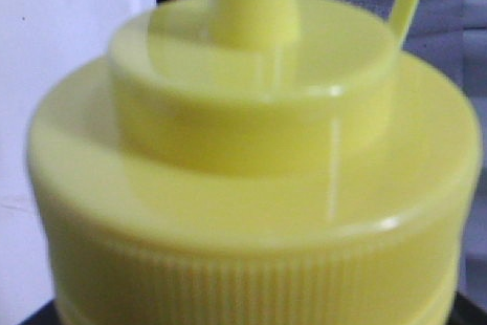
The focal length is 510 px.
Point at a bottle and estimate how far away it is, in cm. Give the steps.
Location: (255, 174)
Opposite edges: (29, 166), (479, 166)
Size in pixels = 479 − 29 = 450 px
Actual size ≈ 5.6 cm
Depth = focal length × actual size ÷ size in pixels = 510 × 5.6 ÷ 450 = 6.3 cm
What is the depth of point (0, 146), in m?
0.240
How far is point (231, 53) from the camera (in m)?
0.064
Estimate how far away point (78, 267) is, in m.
0.060
